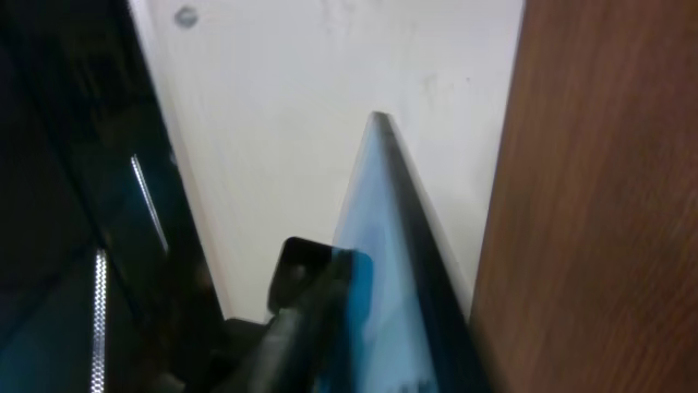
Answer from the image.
Operator: How much farther than the point at column 149, row 66 is the point at column 497, row 64 from the camera?
Robot: Roughly 6.5 centimetres
Operator: What's the spatial distance between the point at column 577, row 178 and the point at column 149, row 66?
Robot: Roughly 41.5 centimetres
Operator: How far is the point at column 614, row 276 from me, looking through this camera?
Robot: Roughly 30.0 centimetres
Operator: how much behind the point at column 421, row 28 is the point at column 157, row 313
Robot: Roughly 69.9 centimetres
Operator: Please report the distance between the lens and the point at column 602, row 143.
Robot: Roughly 29.8 centimetres
Operator: Distance of the point at column 577, row 178 from the lens?
Robot: Roughly 32.9 centimetres
